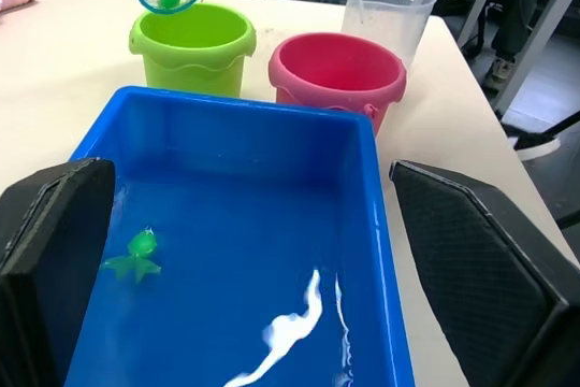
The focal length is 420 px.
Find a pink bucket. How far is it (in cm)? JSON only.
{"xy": [334, 71], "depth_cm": 38.9}
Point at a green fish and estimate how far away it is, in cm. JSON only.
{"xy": [143, 245], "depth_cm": 26.5}
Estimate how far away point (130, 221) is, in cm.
29.2
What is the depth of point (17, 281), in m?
0.056
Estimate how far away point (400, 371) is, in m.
0.160
